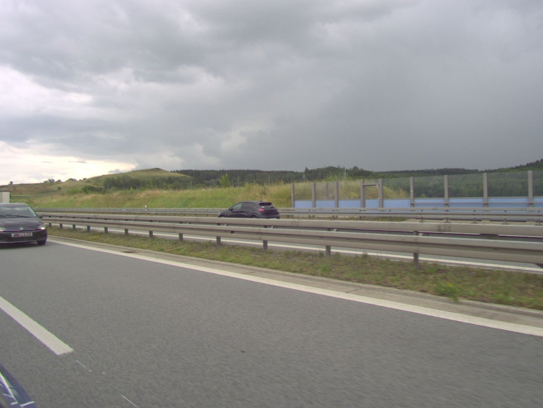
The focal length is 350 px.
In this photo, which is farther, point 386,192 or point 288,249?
point 386,192

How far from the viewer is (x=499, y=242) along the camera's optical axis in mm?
5373

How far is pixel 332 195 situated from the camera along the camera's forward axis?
91.2 ft

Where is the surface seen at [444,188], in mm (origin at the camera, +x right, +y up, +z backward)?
(9928, 866, -19800)

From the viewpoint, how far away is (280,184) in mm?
33281

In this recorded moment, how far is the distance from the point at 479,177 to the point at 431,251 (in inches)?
603

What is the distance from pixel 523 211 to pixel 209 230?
16.3 metres

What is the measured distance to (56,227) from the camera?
23.2 metres

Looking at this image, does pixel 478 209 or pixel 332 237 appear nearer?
pixel 332 237

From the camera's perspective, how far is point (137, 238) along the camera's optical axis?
47.1ft

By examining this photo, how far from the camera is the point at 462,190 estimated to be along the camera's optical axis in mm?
19327

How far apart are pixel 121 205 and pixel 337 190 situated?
122 ft

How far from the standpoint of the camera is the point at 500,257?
537cm

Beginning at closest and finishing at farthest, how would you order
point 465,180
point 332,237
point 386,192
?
point 332,237, point 465,180, point 386,192

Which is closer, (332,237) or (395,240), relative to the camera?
(395,240)

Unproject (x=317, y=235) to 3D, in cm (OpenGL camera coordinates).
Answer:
(104, -68, -768)

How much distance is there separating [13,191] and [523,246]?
236 ft

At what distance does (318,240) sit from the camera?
7.70m

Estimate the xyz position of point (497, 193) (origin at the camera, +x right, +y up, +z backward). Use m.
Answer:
(11.99, 0.54, -18.26)

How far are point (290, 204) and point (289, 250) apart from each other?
19764 millimetres

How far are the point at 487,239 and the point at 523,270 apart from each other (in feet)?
3.10

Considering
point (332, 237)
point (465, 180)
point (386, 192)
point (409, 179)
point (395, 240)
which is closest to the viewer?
point (395, 240)

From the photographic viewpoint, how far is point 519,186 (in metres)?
17.6
